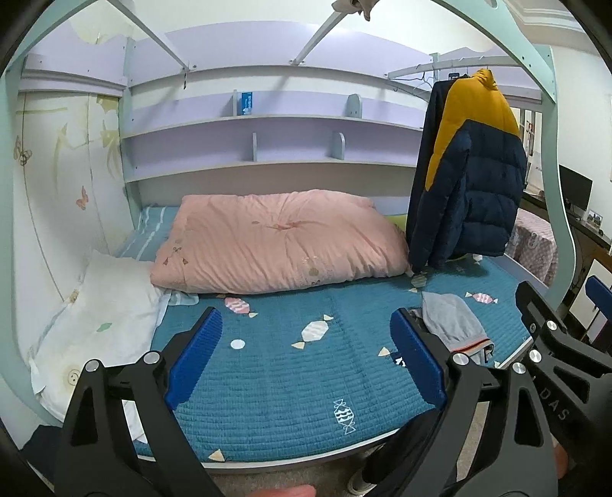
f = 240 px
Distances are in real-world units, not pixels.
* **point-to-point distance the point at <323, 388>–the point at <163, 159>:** 54.2 inches
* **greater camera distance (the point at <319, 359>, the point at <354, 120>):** the point at <354, 120>
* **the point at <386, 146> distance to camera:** 53.9 inches
